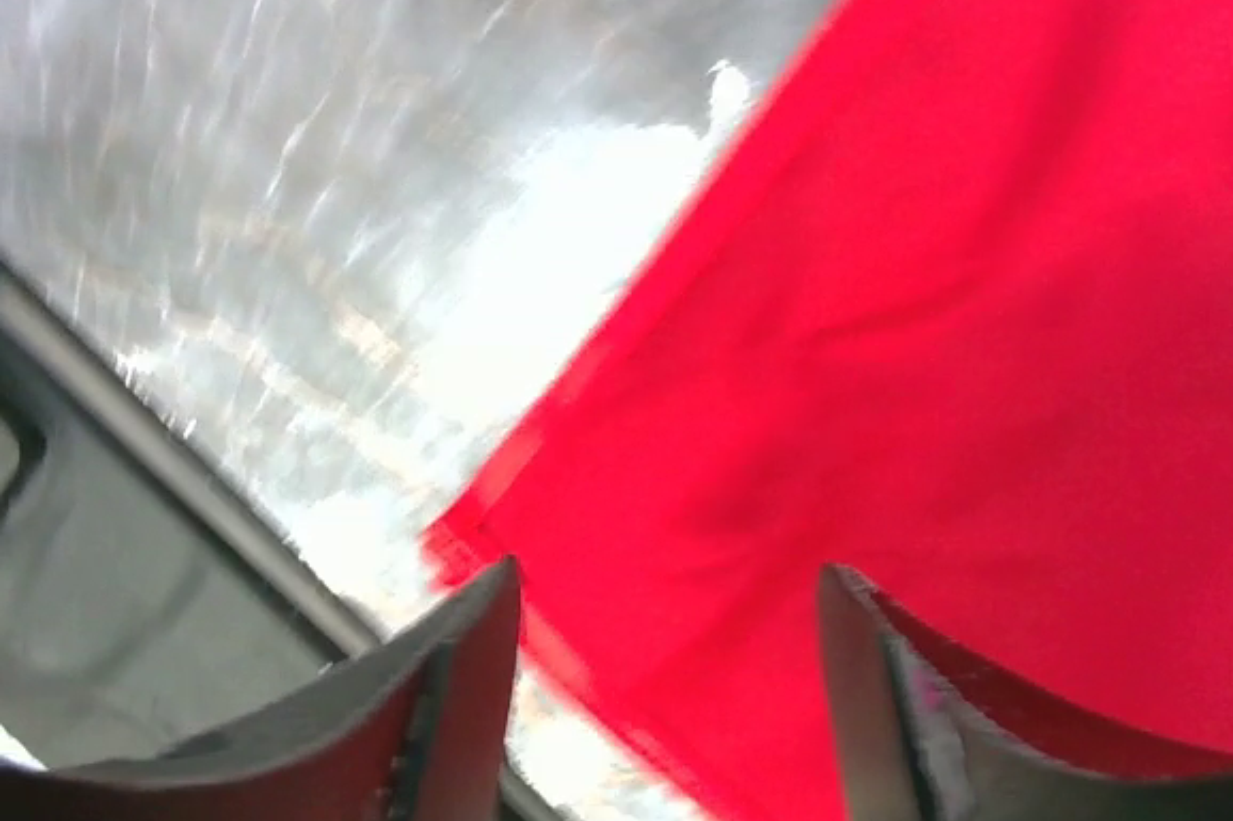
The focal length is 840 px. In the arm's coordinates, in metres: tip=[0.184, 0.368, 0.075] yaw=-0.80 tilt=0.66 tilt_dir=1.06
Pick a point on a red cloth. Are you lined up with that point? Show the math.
Red cloth: at (997, 335)
Spot straight below the gripper: (722, 495)
Gap right in the picture ≈ 0.060 m
Gap up in the picture ≈ 0.040 m
Picture right, in the arm's axes = (cos(yaw), sin(yaw)) = (cos(-0.80), sin(-0.80)) = (0.697, -0.717)
Picture up, in the arm's axes = (-sin(yaw), cos(yaw)) = (0.717, 0.697)
Move = gap right × picture right + gap up × picture up = 0.060 × (0.697, -0.717) + 0.040 × (0.717, 0.697) = (0.070, -0.015) m
Target = tip + move = (0.184, 0.368) + (0.070, -0.015) = (0.254, 0.353) m
Distance to move = √(0.070² + (-0.015)²) = 0.072 m
Lined up (within 0.02 m)? 0.072 ≥ 0.02, so no
